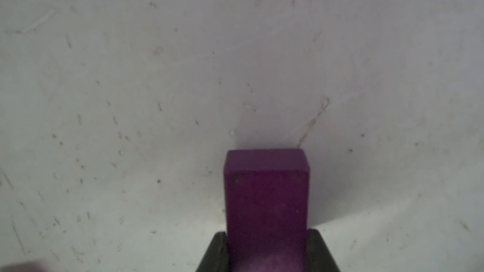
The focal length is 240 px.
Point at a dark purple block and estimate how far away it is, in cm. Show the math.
Pixel: (265, 175)
Edges: (227, 228), (306, 226)
Span in the image = sqrt((306 - 227)^2 + (228 - 226)^2) = 79 px
Actual span ≈ 2.8 cm
Distance from the camera = focal length * actual span / span in the image = 240 * 2.8 / 79 = 8.5 cm
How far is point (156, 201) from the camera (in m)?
0.105
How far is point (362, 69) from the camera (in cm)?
8.5
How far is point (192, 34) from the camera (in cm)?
8.5
